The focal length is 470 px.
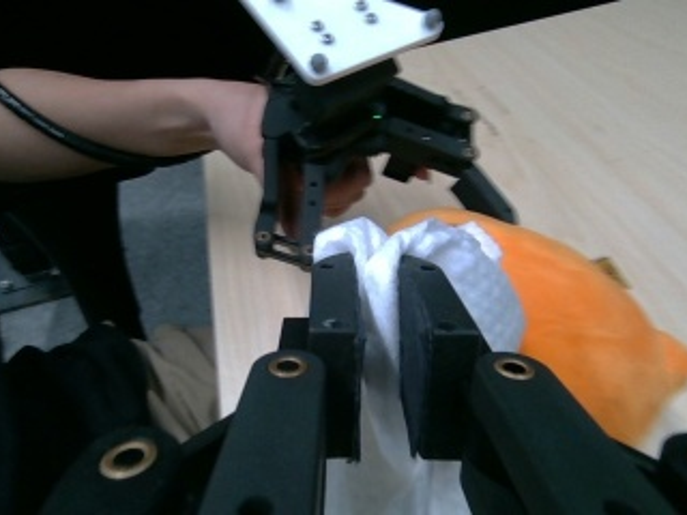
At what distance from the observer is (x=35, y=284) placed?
1291mm

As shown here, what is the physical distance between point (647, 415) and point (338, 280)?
0.469ft

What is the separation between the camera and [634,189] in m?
0.35

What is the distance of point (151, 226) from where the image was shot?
4.740 feet

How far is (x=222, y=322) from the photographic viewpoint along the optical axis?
12.20 inches

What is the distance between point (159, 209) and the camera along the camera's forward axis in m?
1.50

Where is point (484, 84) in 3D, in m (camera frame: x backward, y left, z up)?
(-0.482, -0.144, 0.177)

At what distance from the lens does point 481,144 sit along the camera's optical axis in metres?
0.41

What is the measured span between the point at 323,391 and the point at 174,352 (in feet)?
1.29

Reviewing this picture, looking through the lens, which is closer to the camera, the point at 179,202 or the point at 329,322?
the point at 329,322

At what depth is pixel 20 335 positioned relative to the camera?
1198 mm

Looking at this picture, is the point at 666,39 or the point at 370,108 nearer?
the point at 370,108

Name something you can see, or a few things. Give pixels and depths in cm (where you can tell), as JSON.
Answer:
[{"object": "wipe", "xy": [460, 271], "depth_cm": 11.5}, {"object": "plush toy", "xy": [587, 322]}]

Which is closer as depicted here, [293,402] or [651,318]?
[293,402]

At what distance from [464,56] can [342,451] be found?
53.7 cm

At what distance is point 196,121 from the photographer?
30.6 centimetres

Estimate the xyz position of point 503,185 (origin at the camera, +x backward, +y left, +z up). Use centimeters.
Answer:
(-37.2, -12.5, 5.7)

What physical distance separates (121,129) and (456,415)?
323mm
